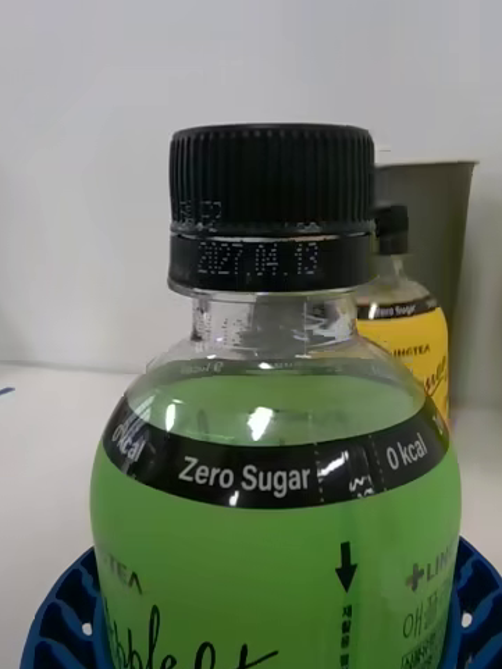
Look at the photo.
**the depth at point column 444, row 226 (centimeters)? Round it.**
36cm

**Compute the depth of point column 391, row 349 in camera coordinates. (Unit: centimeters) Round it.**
22cm

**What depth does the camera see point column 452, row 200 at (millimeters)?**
363mm

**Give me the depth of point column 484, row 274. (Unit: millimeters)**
482mm

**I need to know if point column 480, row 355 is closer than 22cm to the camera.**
no

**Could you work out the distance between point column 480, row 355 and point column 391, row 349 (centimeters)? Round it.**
33cm

